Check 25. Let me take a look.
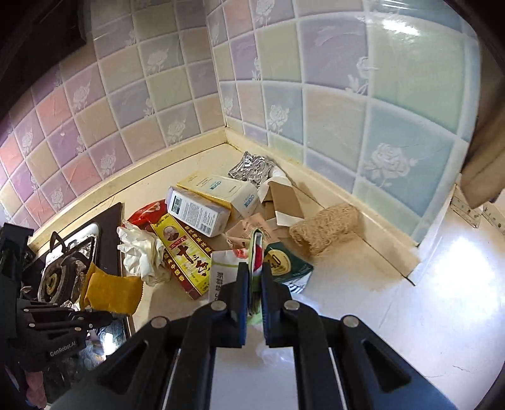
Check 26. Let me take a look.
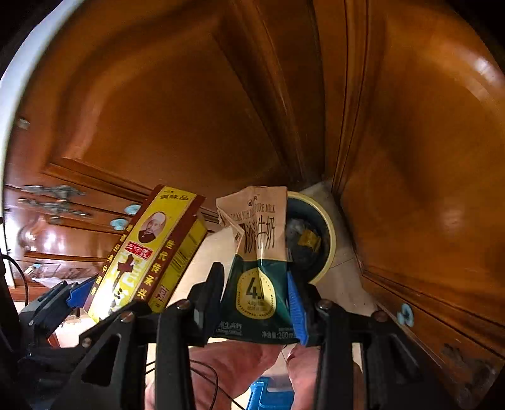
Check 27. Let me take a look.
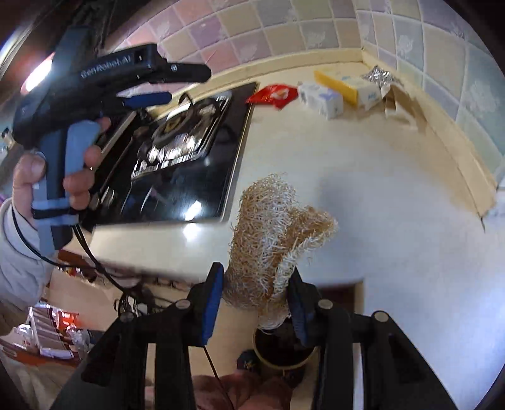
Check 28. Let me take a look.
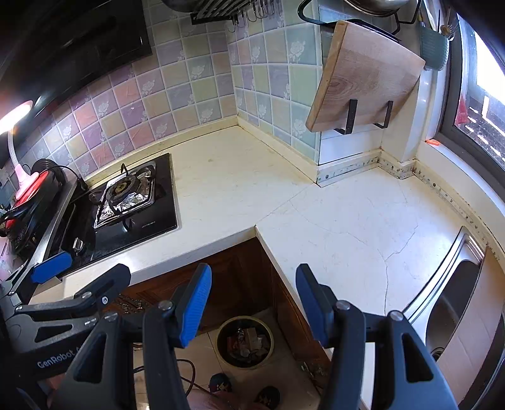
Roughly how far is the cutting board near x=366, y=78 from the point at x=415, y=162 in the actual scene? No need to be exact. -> about 40 centimetres
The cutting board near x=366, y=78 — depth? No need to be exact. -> about 23 centimetres
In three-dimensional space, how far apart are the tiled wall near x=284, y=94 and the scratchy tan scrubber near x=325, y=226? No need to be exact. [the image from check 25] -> about 21 centimetres
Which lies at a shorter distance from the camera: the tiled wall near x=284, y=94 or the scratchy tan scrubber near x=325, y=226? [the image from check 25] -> the scratchy tan scrubber
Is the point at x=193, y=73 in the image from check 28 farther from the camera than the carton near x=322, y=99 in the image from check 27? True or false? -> true
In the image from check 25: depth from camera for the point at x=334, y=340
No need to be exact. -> about 6 centimetres
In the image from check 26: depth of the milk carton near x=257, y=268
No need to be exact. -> about 11 centimetres
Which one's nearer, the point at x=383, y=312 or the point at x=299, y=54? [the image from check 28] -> the point at x=383, y=312
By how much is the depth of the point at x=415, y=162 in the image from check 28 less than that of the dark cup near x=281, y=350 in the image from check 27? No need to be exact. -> 23 centimetres
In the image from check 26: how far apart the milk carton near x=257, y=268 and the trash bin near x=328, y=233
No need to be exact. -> about 34 centimetres
